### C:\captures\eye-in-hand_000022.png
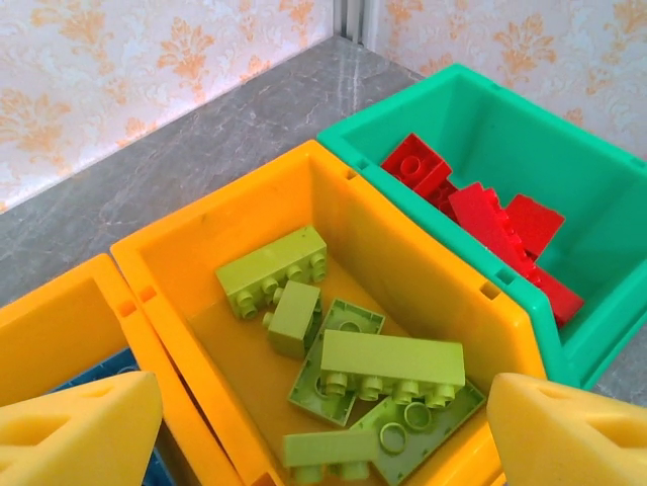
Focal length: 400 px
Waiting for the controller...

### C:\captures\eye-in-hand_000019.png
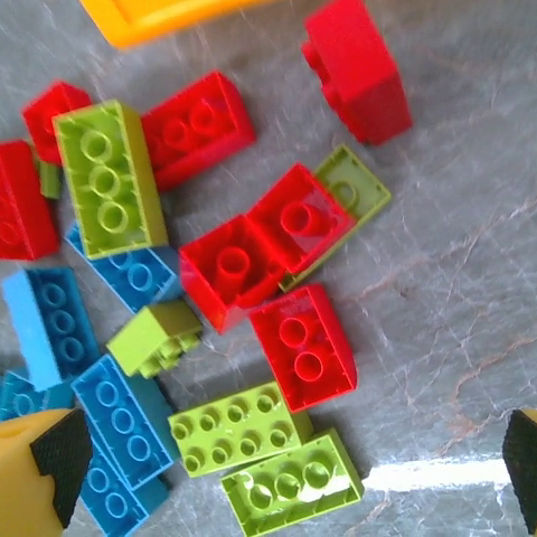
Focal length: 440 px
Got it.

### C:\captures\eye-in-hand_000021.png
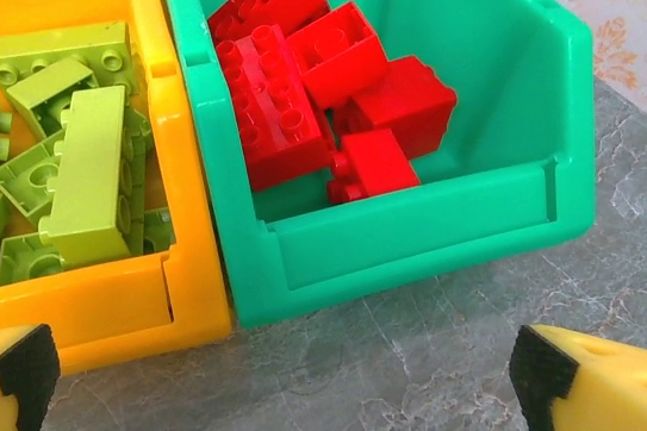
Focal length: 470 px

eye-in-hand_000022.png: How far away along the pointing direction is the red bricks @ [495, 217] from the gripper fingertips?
12.5 cm
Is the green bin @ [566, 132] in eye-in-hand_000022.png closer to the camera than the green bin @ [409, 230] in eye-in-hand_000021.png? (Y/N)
N
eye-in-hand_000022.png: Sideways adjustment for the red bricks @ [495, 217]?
9.0 cm right
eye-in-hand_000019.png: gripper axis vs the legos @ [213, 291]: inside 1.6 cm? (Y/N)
N
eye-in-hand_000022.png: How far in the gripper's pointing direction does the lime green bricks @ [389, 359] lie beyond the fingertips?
6.9 cm
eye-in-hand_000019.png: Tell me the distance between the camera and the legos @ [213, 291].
17.0 cm
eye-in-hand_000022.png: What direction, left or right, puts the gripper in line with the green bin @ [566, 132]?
right
